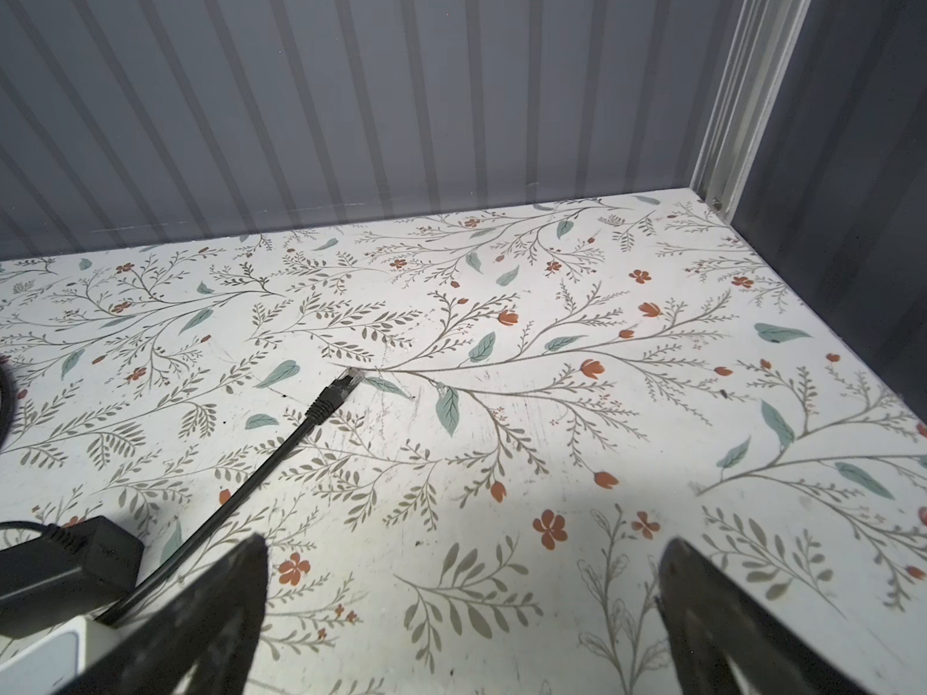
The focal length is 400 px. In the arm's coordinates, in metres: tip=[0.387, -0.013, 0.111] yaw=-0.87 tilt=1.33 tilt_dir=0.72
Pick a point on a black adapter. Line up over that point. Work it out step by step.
Black adapter: pixel (70, 571)
Spot straight below the gripper: (479, 668)
Gap right in the image ≈ -0.181 m
Gap up in the image ≈ 0.032 m
Image right, in the arm's axes = (cos(yaw), sin(yaw)) = (cos(-0.87), sin(-0.87)) = (0.645, -0.764)
Image up, in the arm's axes = (-sin(yaw), cos(yaw)) = (0.764, 0.645)
Move = gap right × image right + gap up × image up = -0.181 × (0.645, -0.764) + 0.032 × (0.764, 0.645) = (-0.092, 0.159) m
Goal = tip + move = (0.387, -0.013) + (-0.092, 0.159) = (0.295, 0.146) m
Distance to move = √((-0.092)² + 0.159²) = 0.184 m
Lined up already (within 0.02 m)? 0.184 ≥ 0.02, so no
